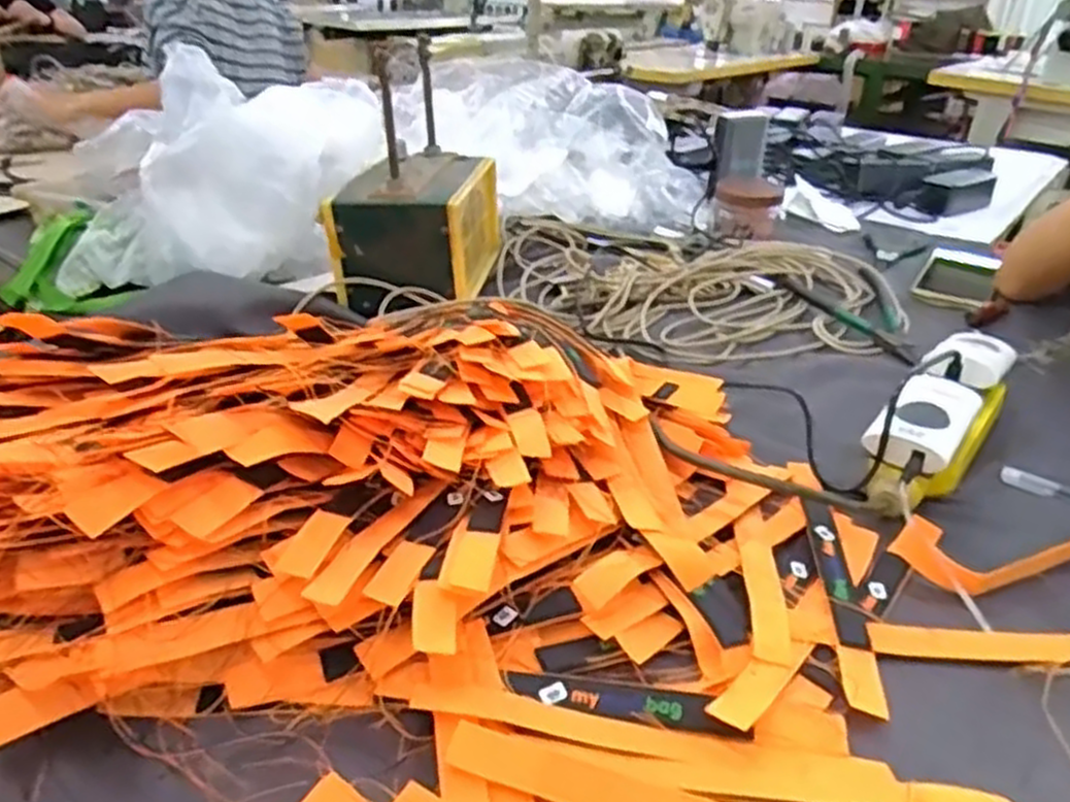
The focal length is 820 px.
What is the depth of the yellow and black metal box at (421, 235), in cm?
84.8
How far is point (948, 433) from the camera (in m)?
0.579
